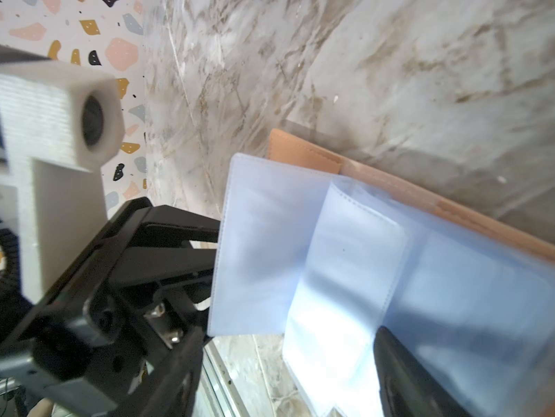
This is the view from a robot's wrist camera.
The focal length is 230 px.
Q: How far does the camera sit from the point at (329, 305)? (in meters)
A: 0.107 m.
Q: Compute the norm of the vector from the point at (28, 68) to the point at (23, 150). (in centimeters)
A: 2.3 cm.
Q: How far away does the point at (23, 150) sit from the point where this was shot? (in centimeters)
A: 7.8 cm.
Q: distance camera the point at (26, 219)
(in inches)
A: 3.4 in.
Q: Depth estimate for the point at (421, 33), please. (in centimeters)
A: 8.4 cm.
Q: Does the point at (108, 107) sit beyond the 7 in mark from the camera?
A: No.
